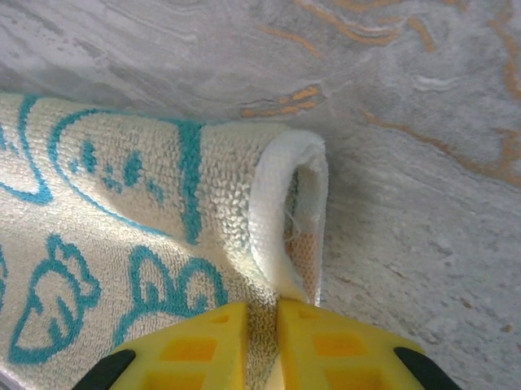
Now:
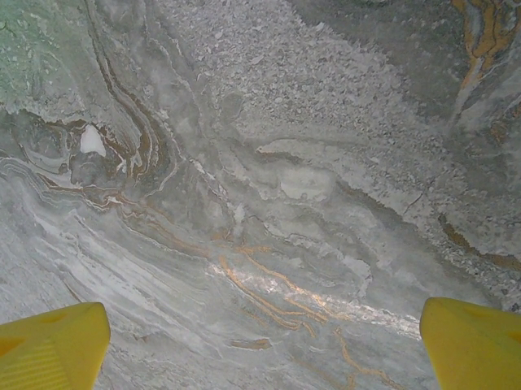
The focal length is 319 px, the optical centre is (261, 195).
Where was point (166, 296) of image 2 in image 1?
[127, 42]
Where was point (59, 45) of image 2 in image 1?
out of view
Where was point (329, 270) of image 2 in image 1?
out of view
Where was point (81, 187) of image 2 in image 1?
out of view
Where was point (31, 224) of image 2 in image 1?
out of view
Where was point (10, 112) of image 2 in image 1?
out of view
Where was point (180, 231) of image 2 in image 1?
out of view
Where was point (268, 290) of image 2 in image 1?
out of view
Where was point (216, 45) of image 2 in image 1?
out of view
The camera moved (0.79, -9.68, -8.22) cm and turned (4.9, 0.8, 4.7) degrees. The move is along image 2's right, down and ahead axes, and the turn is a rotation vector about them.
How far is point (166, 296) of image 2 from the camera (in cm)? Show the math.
Same point in image 1: (127, 42)
Lens distortion: small
Without the rotation = (127, 42) rotated by (-4.9, -0.8, -4.7) degrees = (116, 85)
Parallax in y = 85 − 296 = -211 px
Pixels from centre = 85 − 195 = -110 px
Depth = (focal length × move down − pixels from centre × move ahead) ÷ parallax = (319 × (-9.68) − (-110) × (-8.22)) ÷ (-211) = (-3087.92 − 904.2) ÷ (-211) = -3992.12 ÷ (-211) = 18.9 cm
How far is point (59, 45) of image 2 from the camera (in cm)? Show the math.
Same point in image 1: out of view, so can't triangulate
Depth by eye ≈ 18.6 cm
